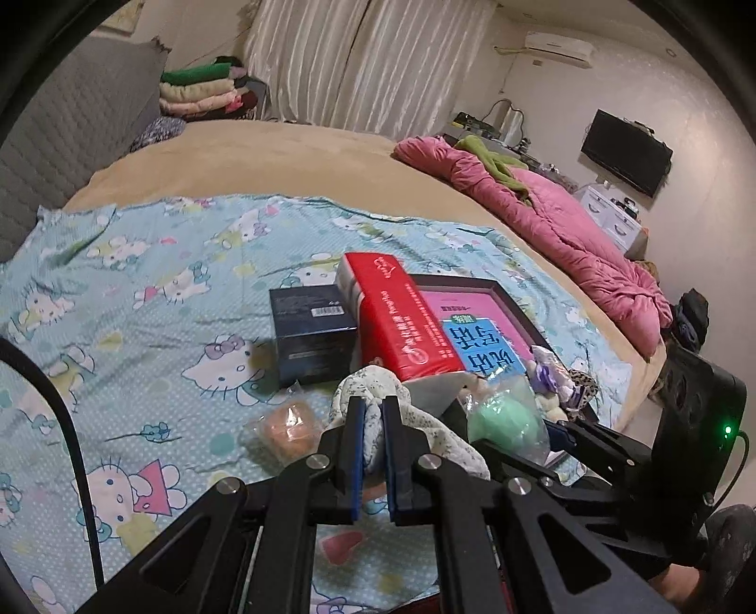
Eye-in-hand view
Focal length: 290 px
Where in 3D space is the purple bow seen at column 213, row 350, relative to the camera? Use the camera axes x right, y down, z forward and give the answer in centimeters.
(-17.2, 2.2, 27.5)
